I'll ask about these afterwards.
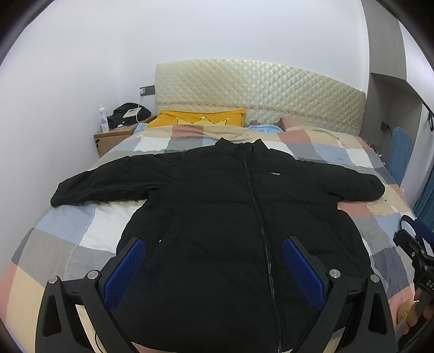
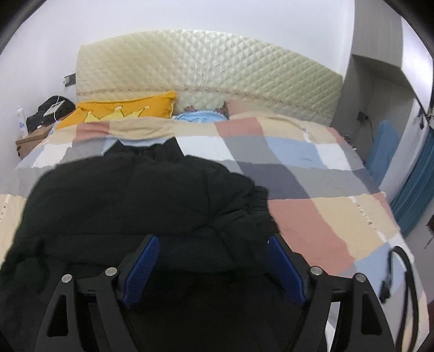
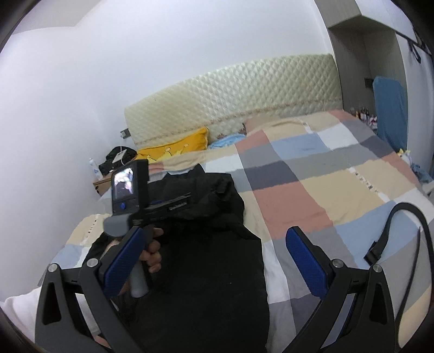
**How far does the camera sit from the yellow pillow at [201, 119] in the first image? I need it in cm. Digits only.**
98.3

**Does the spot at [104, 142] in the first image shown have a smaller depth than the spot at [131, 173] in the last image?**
no

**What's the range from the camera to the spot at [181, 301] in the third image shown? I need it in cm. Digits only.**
26.4

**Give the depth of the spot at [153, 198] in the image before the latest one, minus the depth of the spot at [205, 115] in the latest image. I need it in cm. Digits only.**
-96.4

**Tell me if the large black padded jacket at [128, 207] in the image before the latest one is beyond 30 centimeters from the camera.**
no

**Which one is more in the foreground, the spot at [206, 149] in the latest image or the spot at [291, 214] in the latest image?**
spot at [291, 214] in the latest image

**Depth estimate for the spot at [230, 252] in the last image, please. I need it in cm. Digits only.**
35.8

